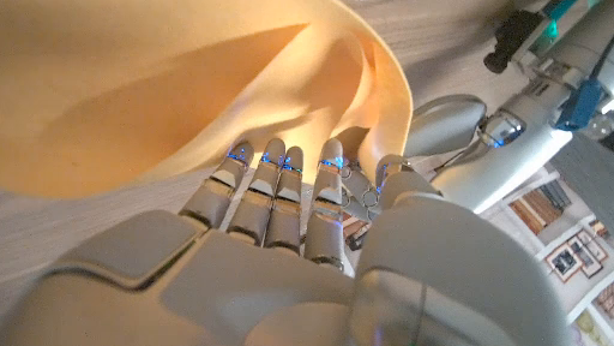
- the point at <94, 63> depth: 11cm
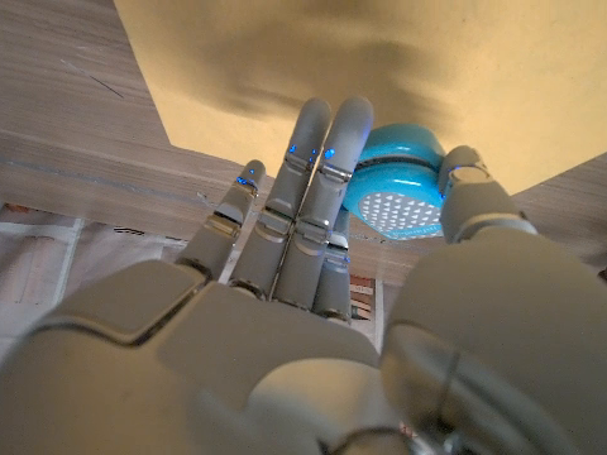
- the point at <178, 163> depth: 30cm
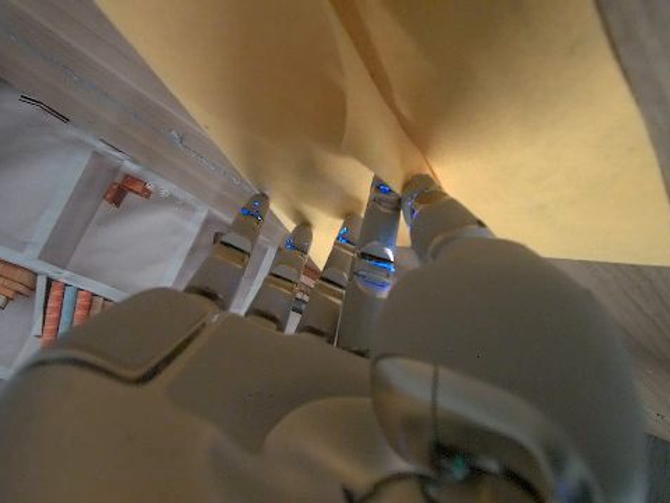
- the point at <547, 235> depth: 15cm
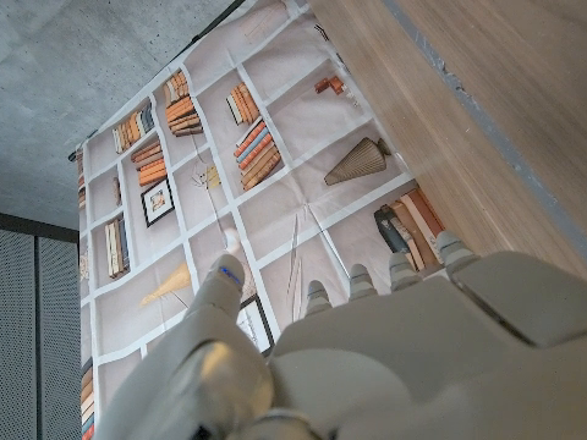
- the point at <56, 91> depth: 98cm
